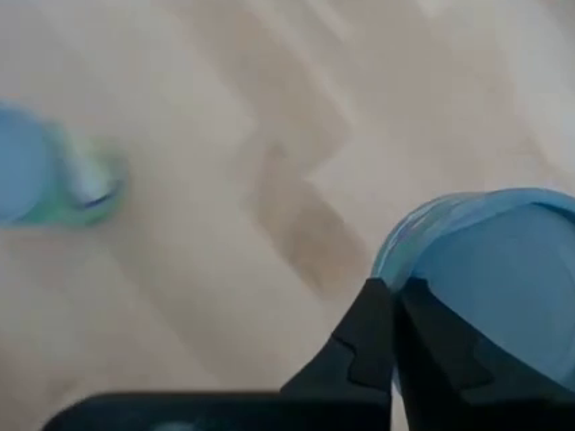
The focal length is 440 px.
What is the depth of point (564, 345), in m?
0.127
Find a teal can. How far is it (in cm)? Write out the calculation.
Position in the image: (15, 172)
Opposite edges: (21, 225), (23, 110)
Span in pixels = sqrt((23 - 21)^2 + (225 - 110)^2) = 115 px
True span ≈ 6.0 cm
Distance = focal length * true span / span in pixels = 440 * 6.0 / 115 = 23.0 cm
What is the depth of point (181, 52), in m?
0.307
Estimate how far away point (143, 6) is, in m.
0.306
